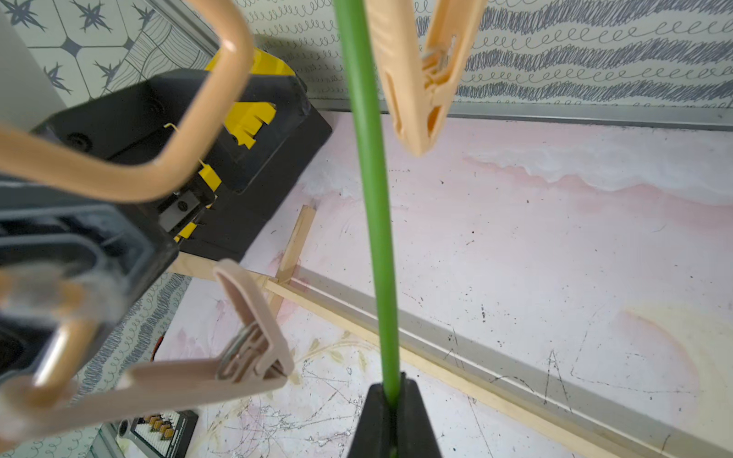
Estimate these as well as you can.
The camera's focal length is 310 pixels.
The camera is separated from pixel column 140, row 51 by 574 mm.
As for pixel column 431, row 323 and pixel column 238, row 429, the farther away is pixel column 238, row 429.
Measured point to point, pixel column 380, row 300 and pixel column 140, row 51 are 717 mm apart.
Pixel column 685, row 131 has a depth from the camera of 313 mm.
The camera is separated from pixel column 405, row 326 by 408 mm.
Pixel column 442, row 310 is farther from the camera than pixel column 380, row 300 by 317 mm.
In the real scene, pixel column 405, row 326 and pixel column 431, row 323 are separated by 37 mm, point to point.
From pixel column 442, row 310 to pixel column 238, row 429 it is 361 mm.
